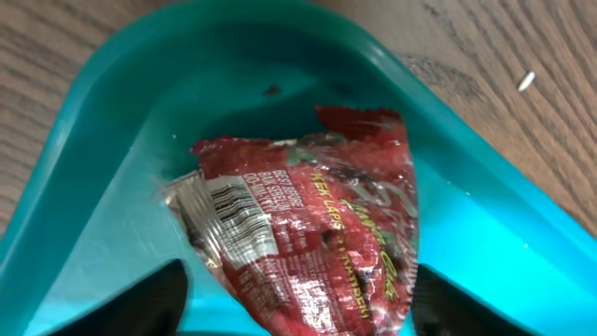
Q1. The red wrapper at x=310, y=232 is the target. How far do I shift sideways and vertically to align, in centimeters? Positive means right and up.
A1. +0.3, +2.7

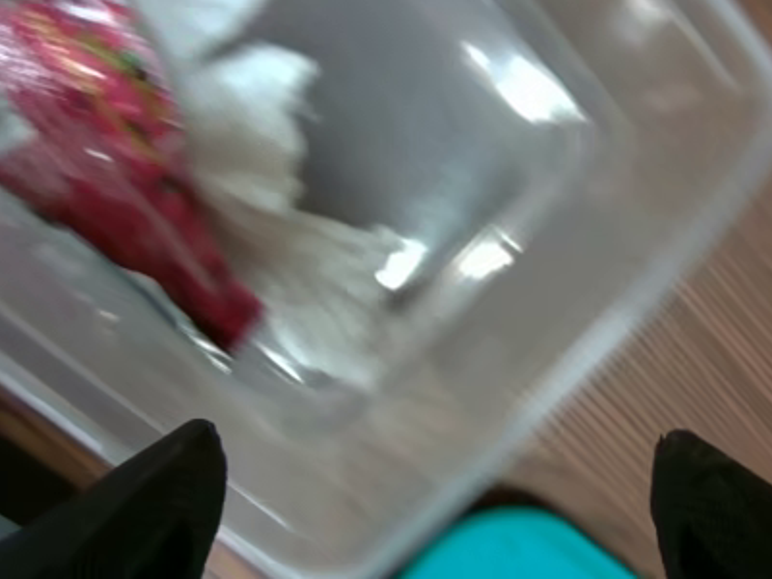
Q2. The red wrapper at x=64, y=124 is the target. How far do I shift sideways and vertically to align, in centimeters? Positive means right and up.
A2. -11.8, +1.7

